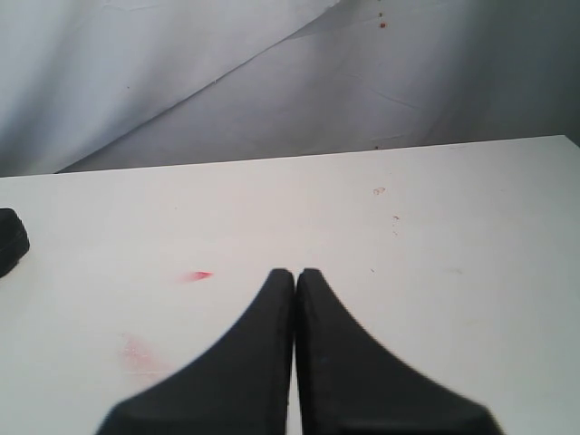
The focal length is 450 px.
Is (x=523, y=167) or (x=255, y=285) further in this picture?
(x=523, y=167)

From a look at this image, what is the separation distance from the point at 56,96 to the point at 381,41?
743 mm

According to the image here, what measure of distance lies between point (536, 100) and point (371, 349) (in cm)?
105.4

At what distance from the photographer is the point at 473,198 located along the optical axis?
560 millimetres

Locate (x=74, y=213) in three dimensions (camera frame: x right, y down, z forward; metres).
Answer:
(-0.305, 0.020, 0.640)

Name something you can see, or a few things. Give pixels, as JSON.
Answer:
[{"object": "case", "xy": [11, 237]}]

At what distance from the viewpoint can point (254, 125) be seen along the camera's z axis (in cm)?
105.0

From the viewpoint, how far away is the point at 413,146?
1.046 metres

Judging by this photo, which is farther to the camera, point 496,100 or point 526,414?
point 496,100

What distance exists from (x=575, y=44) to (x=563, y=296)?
0.715 meters

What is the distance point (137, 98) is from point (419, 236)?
0.774 metres

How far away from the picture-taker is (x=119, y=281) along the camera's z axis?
491mm

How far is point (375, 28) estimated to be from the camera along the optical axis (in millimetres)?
929

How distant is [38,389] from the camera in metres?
0.375

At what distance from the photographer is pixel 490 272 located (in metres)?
0.440

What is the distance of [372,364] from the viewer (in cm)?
7.0

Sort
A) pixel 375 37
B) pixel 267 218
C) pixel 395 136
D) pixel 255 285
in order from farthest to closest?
1. pixel 395 136
2. pixel 375 37
3. pixel 267 218
4. pixel 255 285

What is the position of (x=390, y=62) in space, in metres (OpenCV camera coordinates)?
(0.216, -0.293, 0.957)
